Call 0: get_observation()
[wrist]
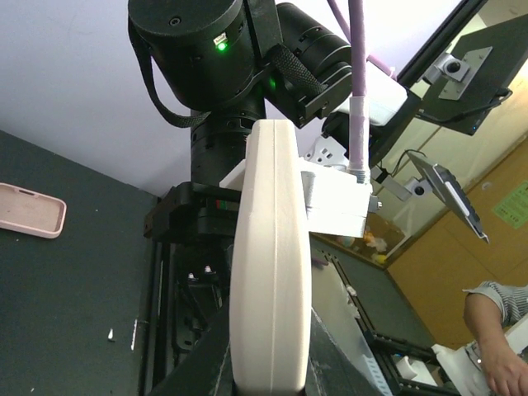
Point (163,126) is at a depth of 67.5 cm.
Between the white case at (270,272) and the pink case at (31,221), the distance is 50.2 cm.
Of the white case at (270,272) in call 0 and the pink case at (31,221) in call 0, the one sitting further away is the pink case.
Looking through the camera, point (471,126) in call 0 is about 63.5 cm away.
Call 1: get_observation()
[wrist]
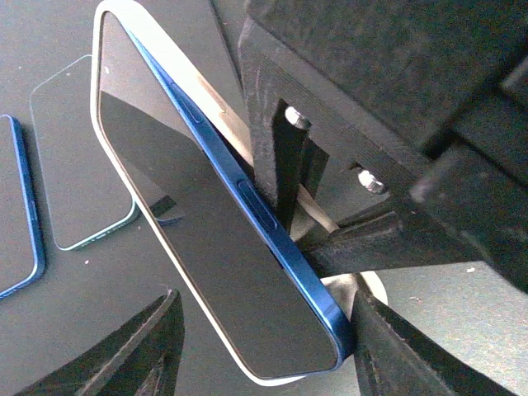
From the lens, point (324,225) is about 9.8 cm away.
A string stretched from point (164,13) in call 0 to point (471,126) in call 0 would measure 66.5 cm.
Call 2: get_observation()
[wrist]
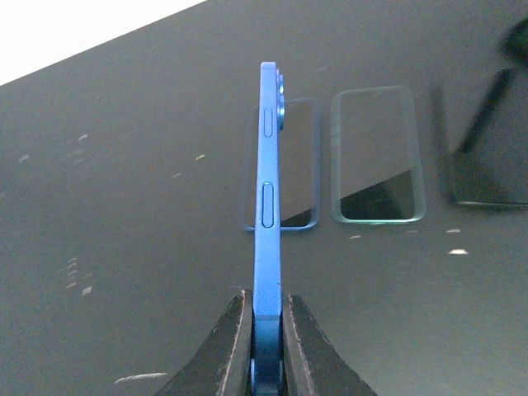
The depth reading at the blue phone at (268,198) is 9.7 cm.
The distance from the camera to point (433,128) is 30.8 cm.
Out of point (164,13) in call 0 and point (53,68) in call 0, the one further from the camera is point (53,68) in call 0.
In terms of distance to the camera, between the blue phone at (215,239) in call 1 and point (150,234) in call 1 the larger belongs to point (150,234) in call 1.
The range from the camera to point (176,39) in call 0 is 15.0 cm.
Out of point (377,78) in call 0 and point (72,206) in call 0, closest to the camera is point (377,78) in call 0.
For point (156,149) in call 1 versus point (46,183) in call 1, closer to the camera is point (156,149) in call 1.
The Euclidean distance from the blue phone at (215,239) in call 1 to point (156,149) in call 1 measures 4.5 cm.
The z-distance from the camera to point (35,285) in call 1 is 23.3 cm.
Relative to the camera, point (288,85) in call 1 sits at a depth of 6.3 cm.
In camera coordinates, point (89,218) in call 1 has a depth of 22.4 cm.
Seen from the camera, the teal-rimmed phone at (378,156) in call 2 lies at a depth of 30.0 cm.
